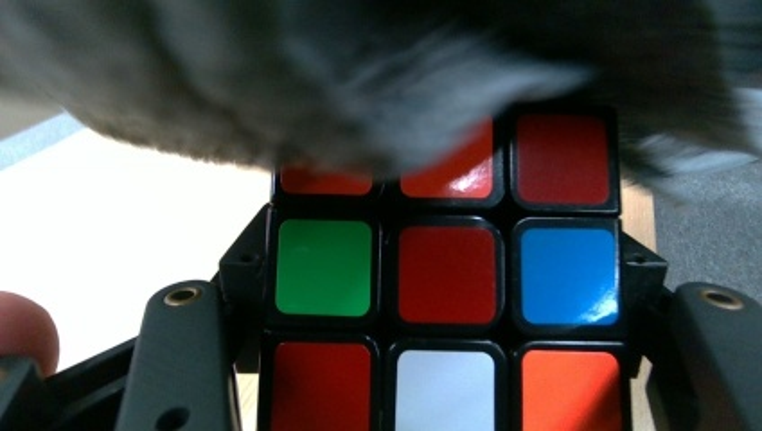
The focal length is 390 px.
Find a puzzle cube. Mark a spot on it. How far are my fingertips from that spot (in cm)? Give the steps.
Where the fingertips would meet: pixel (416, 237), depth ~ 11.2 cm
Puzzle cube: pixel (448, 273), depth ~ 7.0 cm
Ahead = object depth - fingertip depth = 7.0 - 11.2 = -4.2 cm
Right of the fingertips ~ 0.2 cm
Down from the fingertips ~ 0.4 cm
Total distance = sqrt(ahead**2 + right**2 + down**2) = sqrt((-4.2)**2 + 0.2**2 + 0.4**2) = 4.2 cm
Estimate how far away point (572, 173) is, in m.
0.073
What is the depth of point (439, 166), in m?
0.073
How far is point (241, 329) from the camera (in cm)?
7.6
